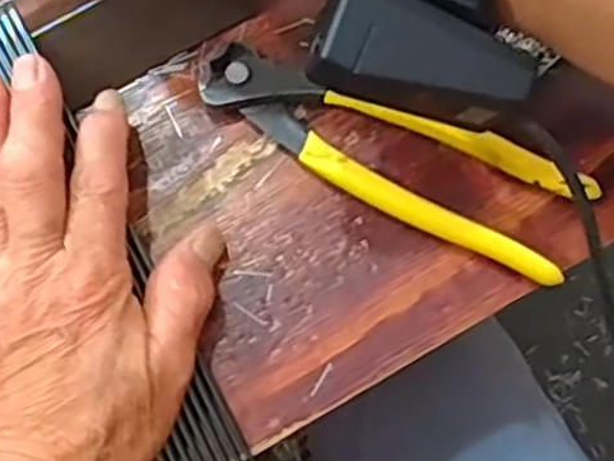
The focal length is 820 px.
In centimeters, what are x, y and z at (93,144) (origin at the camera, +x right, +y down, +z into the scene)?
(-8.2, -3.3, 31.4)

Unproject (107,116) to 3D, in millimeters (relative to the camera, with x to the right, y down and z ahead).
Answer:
(-78, -44, 321)

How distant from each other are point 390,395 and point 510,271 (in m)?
0.149

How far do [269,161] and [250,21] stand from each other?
0.065 metres

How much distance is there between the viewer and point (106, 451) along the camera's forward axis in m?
0.286

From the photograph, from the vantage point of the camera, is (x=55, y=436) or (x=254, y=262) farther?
(x=254, y=262)

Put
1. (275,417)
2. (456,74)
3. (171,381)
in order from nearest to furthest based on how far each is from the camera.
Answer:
(456,74) < (171,381) < (275,417)

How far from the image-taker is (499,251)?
333 millimetres

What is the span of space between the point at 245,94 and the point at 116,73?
0.058m

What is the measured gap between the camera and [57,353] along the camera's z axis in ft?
0.935

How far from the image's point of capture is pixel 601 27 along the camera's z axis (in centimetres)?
26.2

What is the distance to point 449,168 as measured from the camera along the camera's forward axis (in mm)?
348

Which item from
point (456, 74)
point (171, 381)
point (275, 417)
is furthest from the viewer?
point (275, 417)

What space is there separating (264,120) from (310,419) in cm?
12.5

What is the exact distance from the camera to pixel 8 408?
11.22 inches

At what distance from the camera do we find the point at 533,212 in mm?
343

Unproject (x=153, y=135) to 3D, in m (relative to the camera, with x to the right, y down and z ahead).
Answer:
(-0.065, -0.040, 0.351)

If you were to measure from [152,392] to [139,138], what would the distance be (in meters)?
0.116

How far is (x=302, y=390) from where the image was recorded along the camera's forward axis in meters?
0.328

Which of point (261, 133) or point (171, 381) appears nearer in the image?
point (171, 381)

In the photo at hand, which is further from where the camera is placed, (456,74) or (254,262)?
(254,262)

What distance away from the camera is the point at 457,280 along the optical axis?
1.113 feet

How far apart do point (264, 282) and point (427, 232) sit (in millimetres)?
70
